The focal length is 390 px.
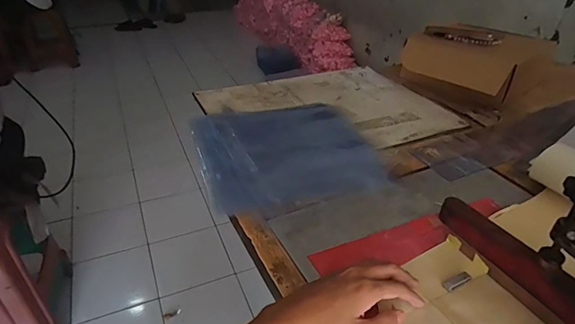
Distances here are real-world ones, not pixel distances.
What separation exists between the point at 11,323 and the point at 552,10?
2219 mm

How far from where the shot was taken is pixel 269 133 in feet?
2.241

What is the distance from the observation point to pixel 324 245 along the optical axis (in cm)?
50.2

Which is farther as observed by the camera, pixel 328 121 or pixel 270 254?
pixel 328 121

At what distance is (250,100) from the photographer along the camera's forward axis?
84.7 centimetres

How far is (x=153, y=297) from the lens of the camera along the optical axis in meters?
1.446

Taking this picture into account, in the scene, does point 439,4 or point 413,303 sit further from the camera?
point 439,4

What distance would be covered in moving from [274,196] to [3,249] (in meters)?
0.874

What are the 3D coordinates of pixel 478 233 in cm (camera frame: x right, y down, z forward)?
(22.5, 8.4, 45.6)

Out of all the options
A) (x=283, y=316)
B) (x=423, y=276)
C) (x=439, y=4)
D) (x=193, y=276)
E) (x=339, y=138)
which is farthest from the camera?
(x=439, y=4)

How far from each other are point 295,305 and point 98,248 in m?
1.454

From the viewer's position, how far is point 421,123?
0.778m

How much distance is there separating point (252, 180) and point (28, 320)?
97.9 cm

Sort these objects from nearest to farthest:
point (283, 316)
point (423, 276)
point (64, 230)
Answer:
1. point (283, 316)
2. point (423, 276)
3. point (64, 230)

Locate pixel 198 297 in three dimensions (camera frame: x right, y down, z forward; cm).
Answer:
(-33.7, 51.2, 146.2)

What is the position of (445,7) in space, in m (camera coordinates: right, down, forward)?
(0.865, -0.847, 2.115)

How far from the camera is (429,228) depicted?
0.531 m

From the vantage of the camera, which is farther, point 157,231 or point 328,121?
point 157,231

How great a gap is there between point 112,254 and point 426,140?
136.5 cm

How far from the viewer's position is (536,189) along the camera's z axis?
614 millimetres

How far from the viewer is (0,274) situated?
1.042 m

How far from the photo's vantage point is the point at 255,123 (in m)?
0.722

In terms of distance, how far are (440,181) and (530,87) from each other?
45.3cm
